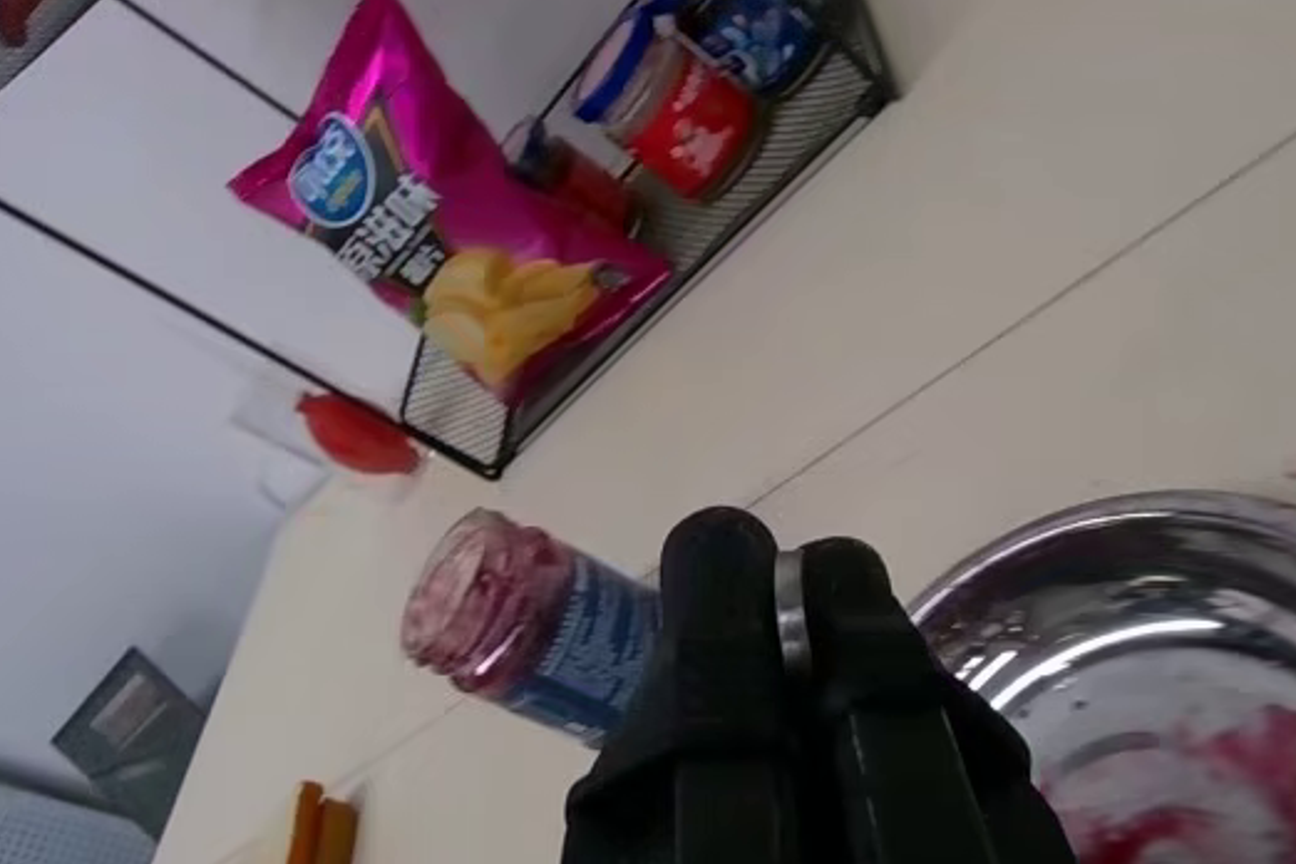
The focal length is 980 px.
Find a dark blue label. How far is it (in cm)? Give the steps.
Pixel: (579, 688)
Edge pixels: (553, 723), (625, 579)
Span in the image = √((625 − 553)² + (723 − 579)²) = 161 px
Actual span ≈ 5.0 cm
Depth = focal length × actual span / span in the image = 980 × 5.0 / 161 = 30.4 cm
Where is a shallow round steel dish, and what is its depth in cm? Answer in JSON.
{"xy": [1232, 676], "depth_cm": 17.7}
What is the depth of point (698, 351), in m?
0.436
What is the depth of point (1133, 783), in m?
0.189
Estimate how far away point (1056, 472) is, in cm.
24.5
